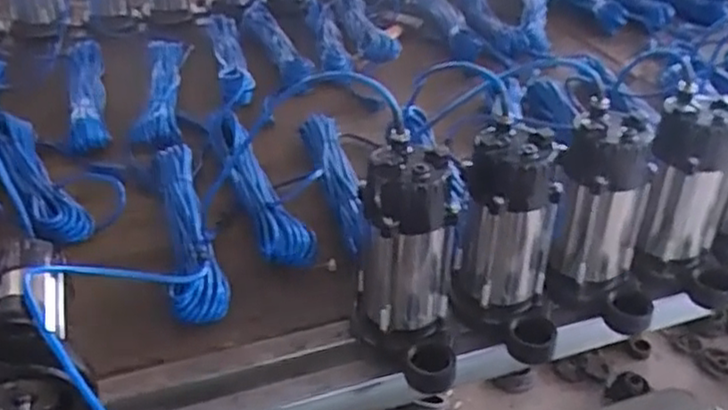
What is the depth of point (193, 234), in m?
0.928
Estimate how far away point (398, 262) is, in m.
0.700
